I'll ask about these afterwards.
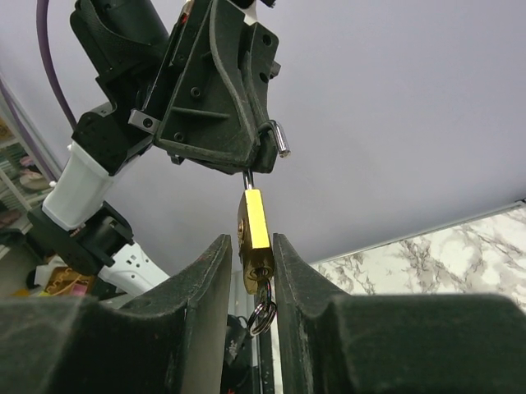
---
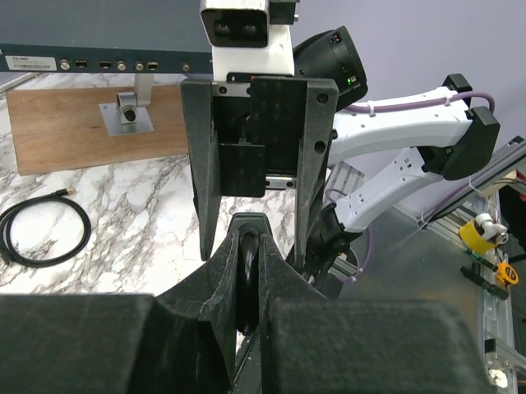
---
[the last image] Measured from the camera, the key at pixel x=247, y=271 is one hundred twenty-four millimetres away.
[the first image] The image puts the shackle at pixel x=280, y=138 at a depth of one hundred forty-six millimetres.
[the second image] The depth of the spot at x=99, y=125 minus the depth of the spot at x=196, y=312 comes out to six hundred forty-five millimetres.
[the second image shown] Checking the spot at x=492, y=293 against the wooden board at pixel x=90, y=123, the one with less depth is the wooden board at pixel x=90, y=123.
